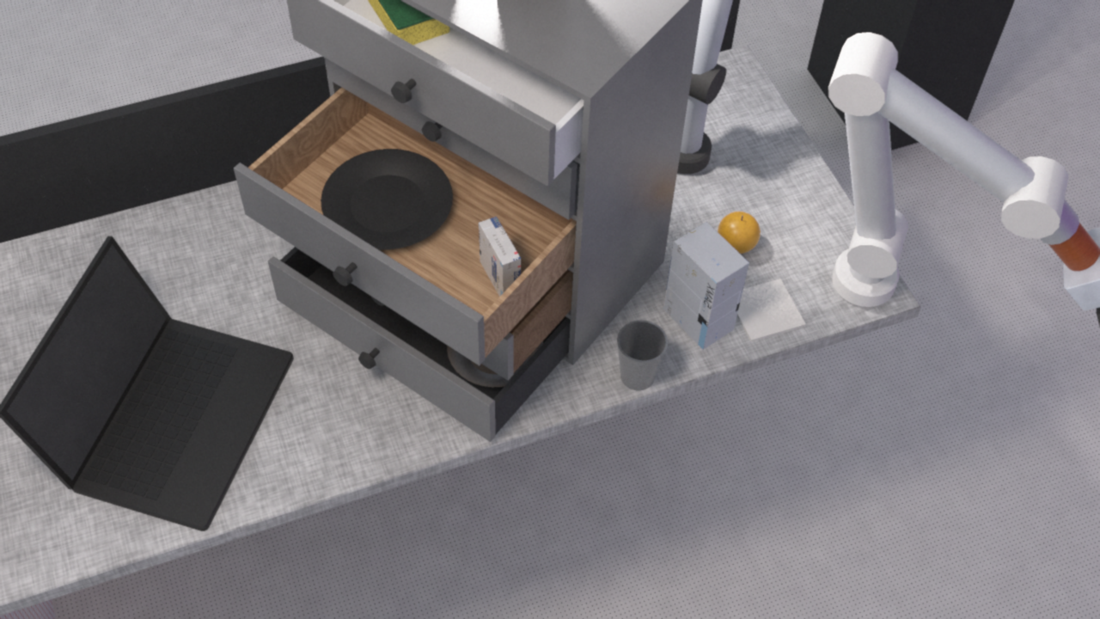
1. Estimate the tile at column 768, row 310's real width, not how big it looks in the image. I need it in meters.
0.09 meters
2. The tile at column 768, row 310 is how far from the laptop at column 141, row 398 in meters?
0.94 meters
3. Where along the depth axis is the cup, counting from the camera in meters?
2.00 meters
